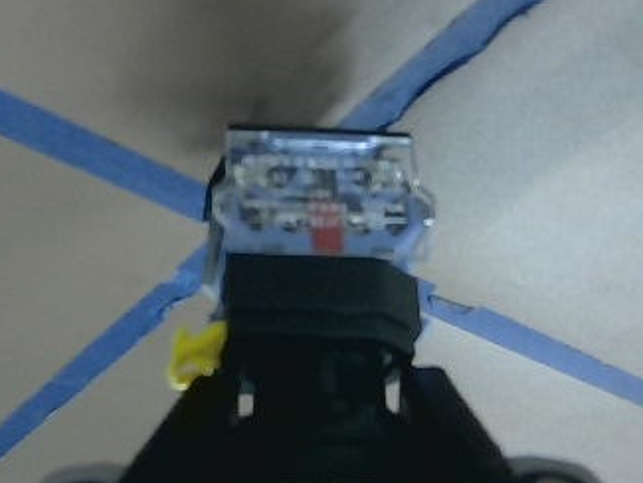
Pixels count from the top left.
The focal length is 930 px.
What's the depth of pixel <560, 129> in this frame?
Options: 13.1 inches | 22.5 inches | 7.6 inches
7.6 inches
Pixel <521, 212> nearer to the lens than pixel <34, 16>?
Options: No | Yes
No
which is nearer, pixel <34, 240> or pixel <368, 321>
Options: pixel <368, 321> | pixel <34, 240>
pixel <368, 321>
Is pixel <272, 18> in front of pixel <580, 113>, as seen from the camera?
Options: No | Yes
Yes
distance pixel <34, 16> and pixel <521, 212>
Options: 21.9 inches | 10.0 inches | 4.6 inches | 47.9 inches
4.6 inches
